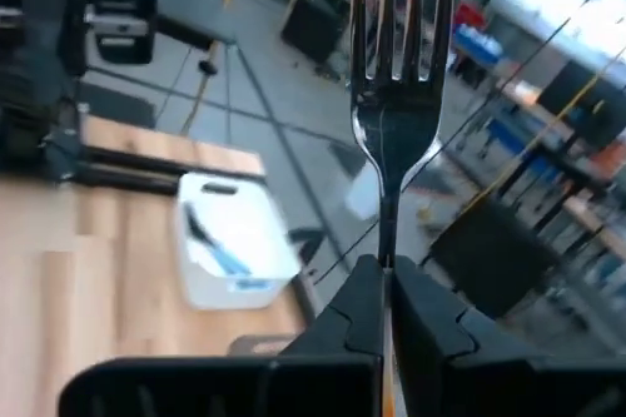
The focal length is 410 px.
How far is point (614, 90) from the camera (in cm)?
255.5
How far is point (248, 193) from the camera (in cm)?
66.4
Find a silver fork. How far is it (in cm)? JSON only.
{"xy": [396, 103], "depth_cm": 9.3}
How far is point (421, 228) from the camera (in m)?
2.972
